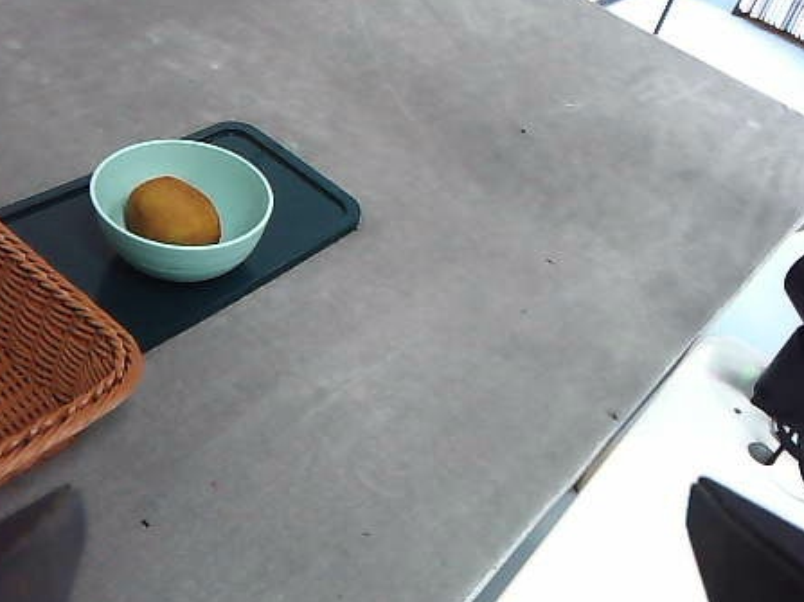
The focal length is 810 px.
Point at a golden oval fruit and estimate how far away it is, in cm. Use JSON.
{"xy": [173, 211], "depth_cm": 55.3}
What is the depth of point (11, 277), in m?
0.478
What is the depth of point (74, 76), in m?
0.723
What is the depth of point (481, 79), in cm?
87.8
